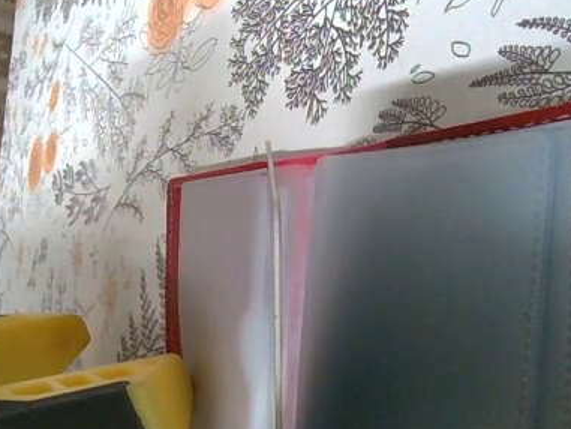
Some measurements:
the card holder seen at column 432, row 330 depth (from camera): 10.4 cm.
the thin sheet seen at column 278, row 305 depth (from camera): 14.3 cm.
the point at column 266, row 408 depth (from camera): 14.6 cm.
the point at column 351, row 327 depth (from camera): 12.0 cm.
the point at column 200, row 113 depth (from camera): 21.6 cm.
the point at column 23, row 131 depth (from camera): 46.3 cm.
